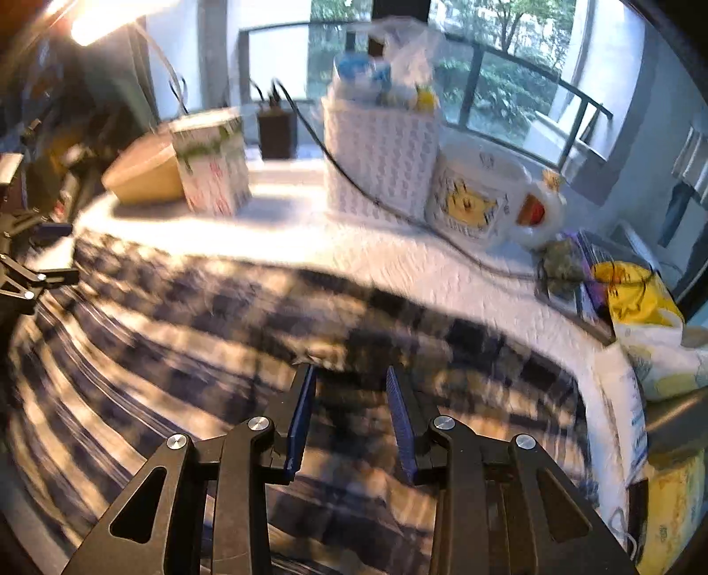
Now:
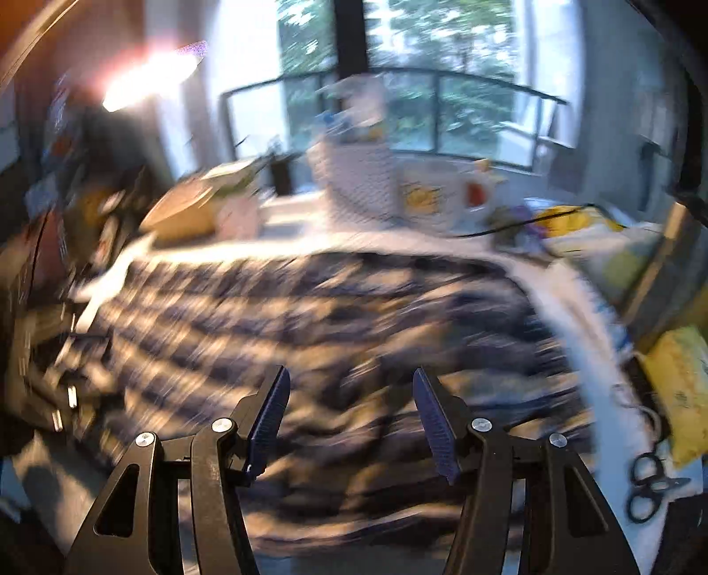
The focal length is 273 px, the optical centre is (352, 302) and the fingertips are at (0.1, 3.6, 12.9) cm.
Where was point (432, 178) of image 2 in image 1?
[484, 180]
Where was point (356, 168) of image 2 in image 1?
[382, 141]
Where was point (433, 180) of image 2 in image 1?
[484, 183]
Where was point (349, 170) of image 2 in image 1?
[372, 141]
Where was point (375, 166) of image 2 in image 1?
[409, 144]
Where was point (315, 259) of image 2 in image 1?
[300, 280]
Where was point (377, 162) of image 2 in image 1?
[413, 138]
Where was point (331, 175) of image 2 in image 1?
[346, 143]
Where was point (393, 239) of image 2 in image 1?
[415, 258]
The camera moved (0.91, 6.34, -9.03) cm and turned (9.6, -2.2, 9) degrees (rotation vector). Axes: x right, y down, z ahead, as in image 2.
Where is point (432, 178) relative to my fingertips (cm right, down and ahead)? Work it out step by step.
In image 1: (484, 180)
Lens distortion: too large to triangulate
Estimated depth ≈ 29.2 cm
Right of the camera ≈ 9.6 cm
Down from the camera ≈ -14.9 cm
From the fingertips = (right, down, depth) - fingertips = (9.6, -14.9, 29.2) - (0.1, 3.6, 12.9) = (9.5, -18.5, 16.3) cm
Would closing now pinch that exact spot? no
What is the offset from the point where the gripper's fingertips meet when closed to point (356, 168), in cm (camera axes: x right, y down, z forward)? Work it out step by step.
In image 1: (382, 141)
Lens distortion: significant, but it mostly cancels in the depth
Without the rotation = (382, 141) rotated by (-9.6, 2.2, -9) degrees = (370, 194)
Disparity in y = 194 - 168 = 26 px
Pixels from centre = 194 - 302 = -108 px
Depth = (focal length × move down - pixels from centre × move ahead) / disparity = (273 × 6.34 - (-108) × (-9.03)) / 26 = (1730.82 - 975.24) / 26 = 755.58 / 26 = 29.1 cm
Right of the camera ≈ 0.5 cm
Down from the camera ≈ -15.7 cm
From the fingertips = (right, down, depth) - fingertips = (0.5, -15.7, 29.1) - (0.1, 3.6, 12.9) = (0.4, -19.3, 16.2) cm
Would closing now pinch that exact spot? no
